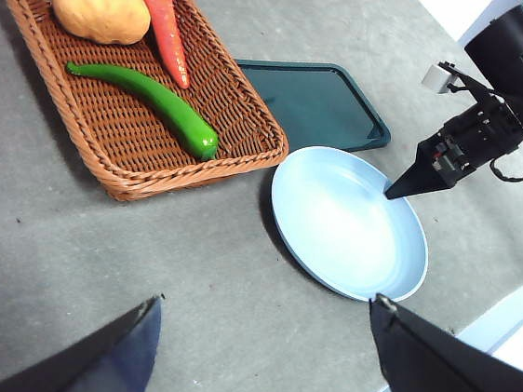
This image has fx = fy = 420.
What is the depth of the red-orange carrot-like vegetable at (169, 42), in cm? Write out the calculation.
True size ≈ 2.5 cm
Edges: (158, 46), (180, 39)
Apparent size = sqrt((180 - 158)^2 + (46 - 39)^2) = 23 px
Depth = focal length * true size / apparent size = 420 * 2.5 / 23 = 45.7 cm
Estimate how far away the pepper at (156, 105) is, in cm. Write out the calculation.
True size ≈ 14.1 cm
Edges: (93, 63), (217, 146)
Apparent size = sqrt((217 - 93)^2 + (146 - 63)^2) = 149 px
Depth = focal length * true size / apparent size = 420 * 14.1 / 149 = 39.7 cm
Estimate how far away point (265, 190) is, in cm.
45.7
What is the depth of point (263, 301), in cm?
38.0
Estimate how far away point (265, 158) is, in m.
0.393
